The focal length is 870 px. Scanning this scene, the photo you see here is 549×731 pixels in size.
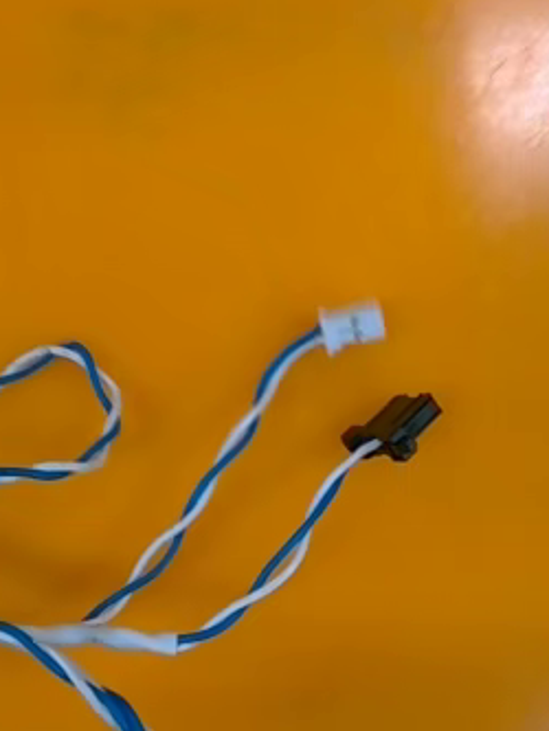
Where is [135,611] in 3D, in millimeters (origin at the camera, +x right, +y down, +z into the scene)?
(-20, 36, 124)

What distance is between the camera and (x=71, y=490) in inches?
4.76

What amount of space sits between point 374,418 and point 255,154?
0.040 m

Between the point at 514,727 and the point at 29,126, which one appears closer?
the point at 29,126

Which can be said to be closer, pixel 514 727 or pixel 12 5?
pixel 12 5

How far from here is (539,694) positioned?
0.446 feet

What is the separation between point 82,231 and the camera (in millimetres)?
118

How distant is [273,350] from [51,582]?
0.152 ft

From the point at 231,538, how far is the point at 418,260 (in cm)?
4.8

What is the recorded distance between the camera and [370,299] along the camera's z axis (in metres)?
0.125

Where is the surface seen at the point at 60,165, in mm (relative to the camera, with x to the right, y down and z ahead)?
(-29, -27, 117)

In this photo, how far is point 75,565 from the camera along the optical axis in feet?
0.401

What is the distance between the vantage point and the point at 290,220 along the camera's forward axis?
12.3cm

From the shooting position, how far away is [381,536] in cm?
12.9

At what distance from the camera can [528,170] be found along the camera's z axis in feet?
0.419

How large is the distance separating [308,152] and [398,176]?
1.3cm

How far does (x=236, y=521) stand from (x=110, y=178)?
0.051 m

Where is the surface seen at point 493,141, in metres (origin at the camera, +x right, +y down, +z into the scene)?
(0.030, -0.031, 0.127)

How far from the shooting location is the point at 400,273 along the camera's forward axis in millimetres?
126

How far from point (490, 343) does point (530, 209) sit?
2.0 cm
